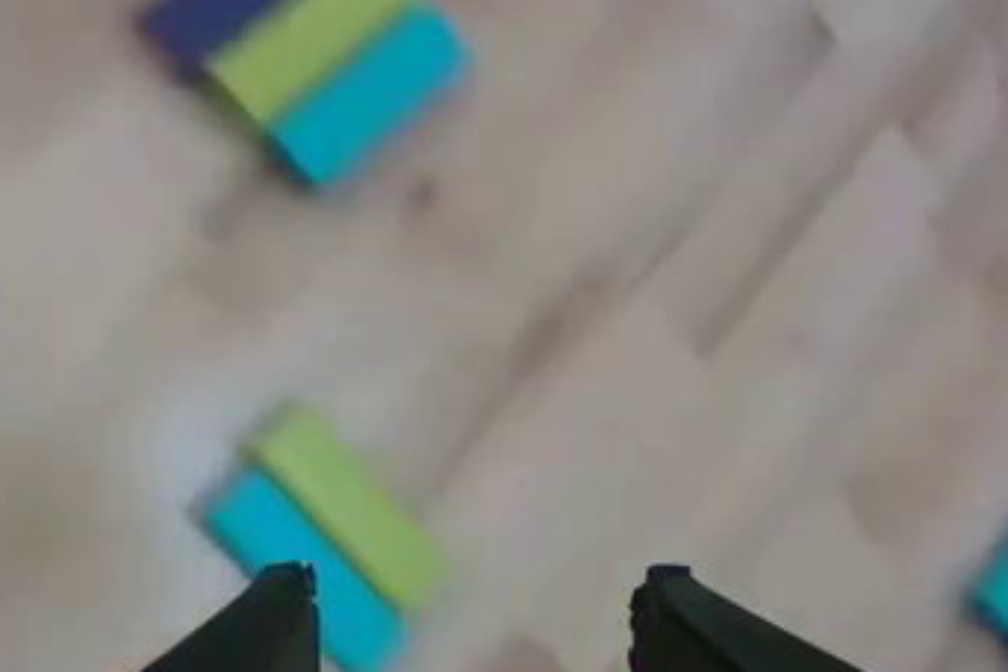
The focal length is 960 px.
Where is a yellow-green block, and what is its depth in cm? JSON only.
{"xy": [296, 45], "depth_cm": 30.1}
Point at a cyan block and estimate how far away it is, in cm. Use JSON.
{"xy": [269, 534], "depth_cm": 29.6}
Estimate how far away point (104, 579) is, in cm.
29.0
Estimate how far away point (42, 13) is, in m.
0.285
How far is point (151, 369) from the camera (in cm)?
29.7
